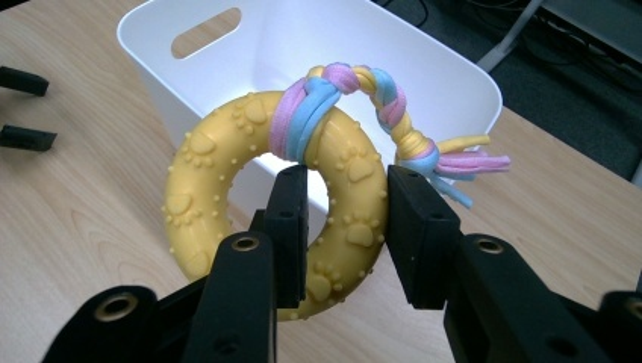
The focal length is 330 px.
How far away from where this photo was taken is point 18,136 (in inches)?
12.15

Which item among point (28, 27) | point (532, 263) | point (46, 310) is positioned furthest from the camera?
point (28, 27)

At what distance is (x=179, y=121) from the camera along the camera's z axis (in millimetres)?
250

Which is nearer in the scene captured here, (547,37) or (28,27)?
(28,27)

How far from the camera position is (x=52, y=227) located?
1.003 feet

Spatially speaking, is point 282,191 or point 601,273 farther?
point 601,273

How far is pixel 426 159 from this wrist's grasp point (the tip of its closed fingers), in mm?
33

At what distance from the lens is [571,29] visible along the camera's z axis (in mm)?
1629

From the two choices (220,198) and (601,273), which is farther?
(601,273)

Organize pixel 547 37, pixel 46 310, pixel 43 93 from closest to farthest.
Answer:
pixel 46 310
pixel 43 93
pixel 547 37

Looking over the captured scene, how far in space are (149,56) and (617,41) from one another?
1.630m

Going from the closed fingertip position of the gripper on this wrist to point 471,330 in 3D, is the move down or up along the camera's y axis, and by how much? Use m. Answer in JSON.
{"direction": "down", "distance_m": 0.024}

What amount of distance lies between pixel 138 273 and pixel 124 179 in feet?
0.336

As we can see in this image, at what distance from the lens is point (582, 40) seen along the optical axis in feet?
5.317

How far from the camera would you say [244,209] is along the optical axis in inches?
12.25

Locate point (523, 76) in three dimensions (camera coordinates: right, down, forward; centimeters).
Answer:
(90.5, -46.9, 145.9)

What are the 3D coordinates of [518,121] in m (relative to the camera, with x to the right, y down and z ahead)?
(0.268, -0.081, 0.443)

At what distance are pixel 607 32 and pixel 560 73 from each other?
28.0 cm

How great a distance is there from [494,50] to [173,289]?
1.625 metres

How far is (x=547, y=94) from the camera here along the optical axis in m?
1.419

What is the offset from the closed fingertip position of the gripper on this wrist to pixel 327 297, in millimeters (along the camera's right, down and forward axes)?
(-7, 26, -21)

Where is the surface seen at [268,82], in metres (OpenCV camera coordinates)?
(-0.064, -0.122, 0.407)

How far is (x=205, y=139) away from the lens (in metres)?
0.096

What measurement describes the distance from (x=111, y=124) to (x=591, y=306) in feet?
1.777

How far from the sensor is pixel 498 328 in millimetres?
53

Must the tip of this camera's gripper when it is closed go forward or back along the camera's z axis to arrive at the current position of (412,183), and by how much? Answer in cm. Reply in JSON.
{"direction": "back", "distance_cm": 2.3}
